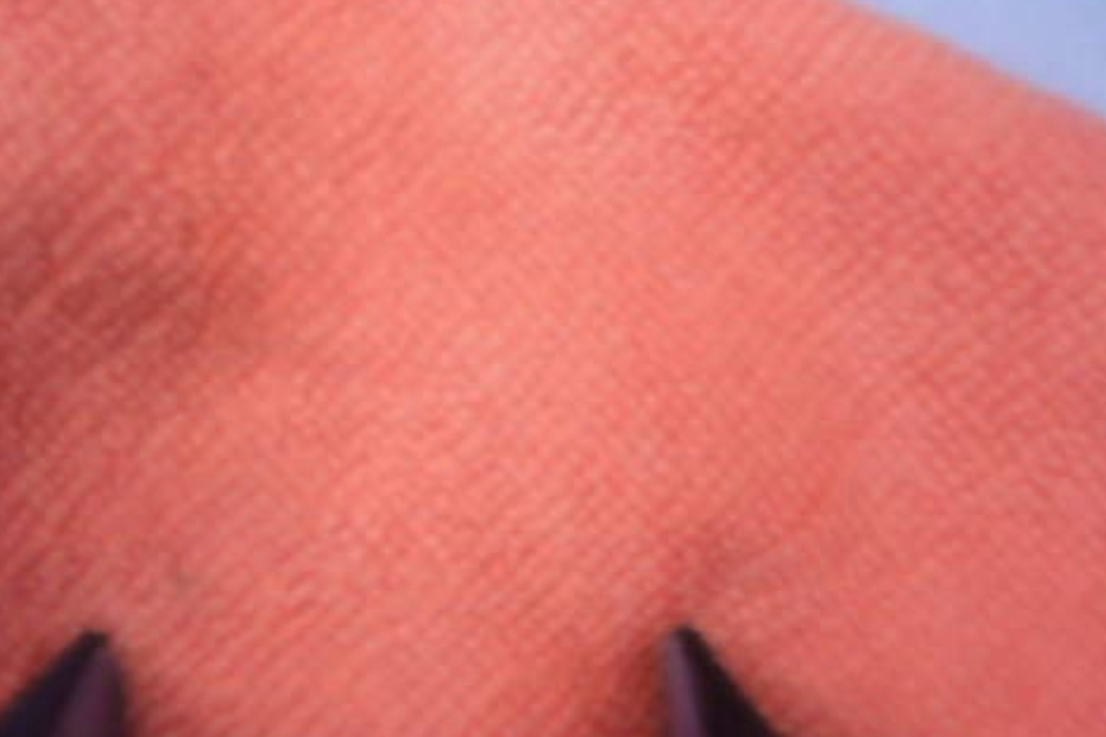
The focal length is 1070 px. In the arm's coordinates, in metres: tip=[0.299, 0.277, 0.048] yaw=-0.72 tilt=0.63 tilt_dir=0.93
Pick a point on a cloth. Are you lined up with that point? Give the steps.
Cloth: pixel (431, 258)
Going straight down, the gripper lands at: (400, 631)
Offset right in the picture ~ 0.002 m
Offset up in the picture ~ 0.035 m
Picture right, in the arm's axes = (cos(yaw), sin(yaw)) = (cos(-0.72), sin(-0.72)) = (0.752, -0.659)
Picture up, in the arm's axes = (-sin(yaw), cos(yaw)) = (0.659, 0.752)
Move = offset right * picture right + offset up * picture up = 0.002 * (0.752, -0.659) + 0.035 * (0.659, 0.752) = (0.025, 0.025) m
New position = tip + move = (0.299, 0.277) + (0.025, 0.025) = (0.324, 0.302) m
Distance to move = sqrt(0.025**2 + 0.025**2) = 0.035 m
Lined up (within 0.02 m)? 0.035 >= 0.02, so no
